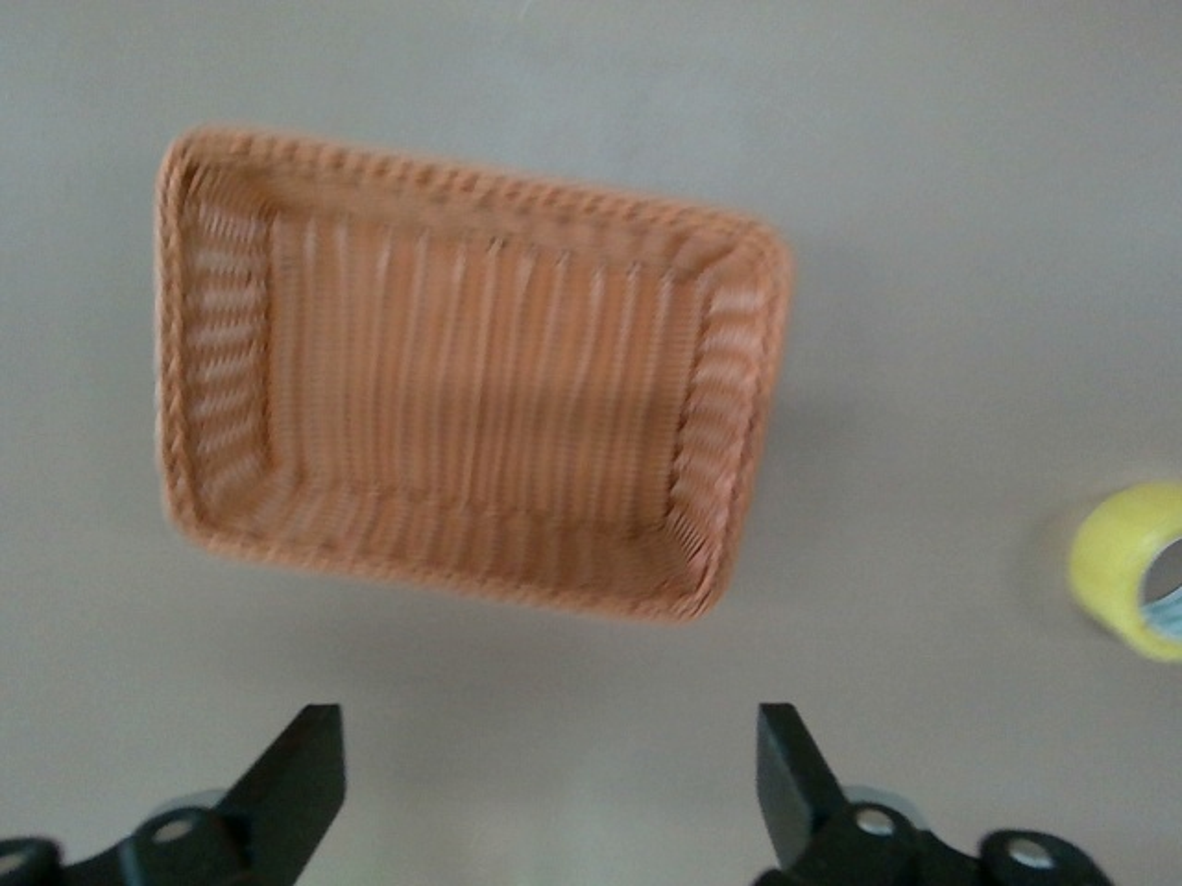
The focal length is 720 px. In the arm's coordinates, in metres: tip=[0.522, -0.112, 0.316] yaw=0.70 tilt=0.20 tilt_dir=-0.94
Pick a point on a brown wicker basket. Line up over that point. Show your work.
Brown wicker basket: pixel (470, 379)
Where the gripper would land: (586, 408)
Error right in the picture: about -0.074 m
Error up in the picture: about 0.021 m
Picture right, in the arm's axes = (cos(yaw), sin(yaw)) = (cos(0.70), sin(0.70)) = (0.765, 0.644)
Picture up, in the arm's axes = (-sin(yaw), cos(yaw)) = (-0.644, 0.765)
Move = error right * picture right + error up * picture up = -0.074 * (0.765, 0.644) + 0.021 * (-0.644, 0.765) = (-0.070, -0.032) m
New position = tip + move = (0.522, -0.112) + (-0.070, -0.032) = (0.452, -0.144) m
Distance to move = sqrt((-0.070)^2 + (-0.032)^2) = 0.077 m
Lined up to begin with (within 0.02 m)? 0.077 >= 0.02, so no
